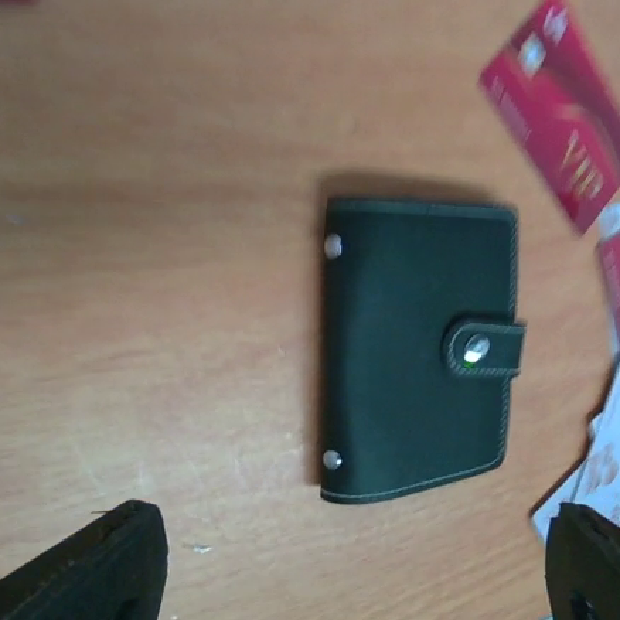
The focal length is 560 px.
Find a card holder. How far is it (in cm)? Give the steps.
Location: (421, 333)
Edges: (418, 491), (426, 202)
Apparent span = sqrt((426 - 418)^2 + (491 - 202)^2) = 289 px
Real span ≈ 10.3 cm
Depth = focal length * real span / apparent span = 560 * 10.3 / 289 = 20.0 cm
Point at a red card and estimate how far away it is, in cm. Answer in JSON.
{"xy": [547, 88], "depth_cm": 22.1}
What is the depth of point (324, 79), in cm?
17.9
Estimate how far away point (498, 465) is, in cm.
22.5
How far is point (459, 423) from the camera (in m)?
0.209
